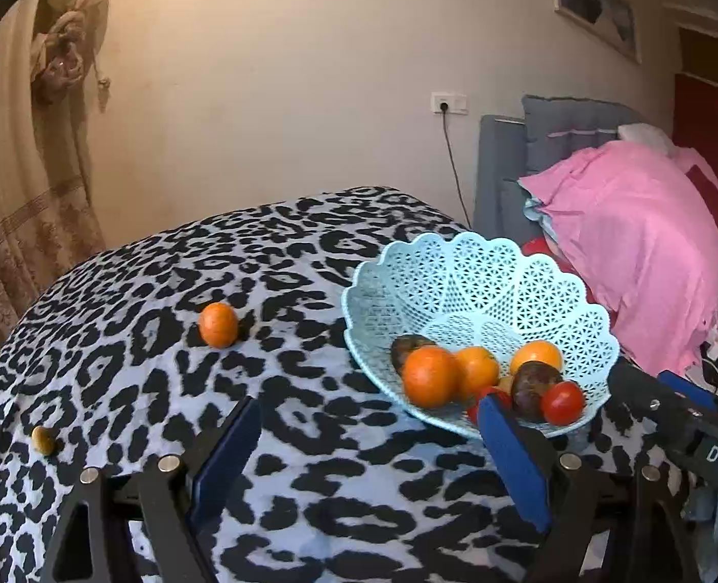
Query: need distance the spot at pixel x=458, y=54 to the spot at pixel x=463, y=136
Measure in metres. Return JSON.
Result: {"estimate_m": 0.403}
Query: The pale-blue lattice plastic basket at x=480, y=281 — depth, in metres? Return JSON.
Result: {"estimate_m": 0.299}
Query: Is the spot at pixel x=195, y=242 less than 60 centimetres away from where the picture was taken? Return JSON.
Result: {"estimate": true}
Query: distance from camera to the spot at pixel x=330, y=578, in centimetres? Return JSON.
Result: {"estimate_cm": 11.5}
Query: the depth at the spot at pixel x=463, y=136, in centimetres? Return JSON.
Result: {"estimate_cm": 124.5}
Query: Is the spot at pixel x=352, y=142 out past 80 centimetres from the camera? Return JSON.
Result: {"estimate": true}
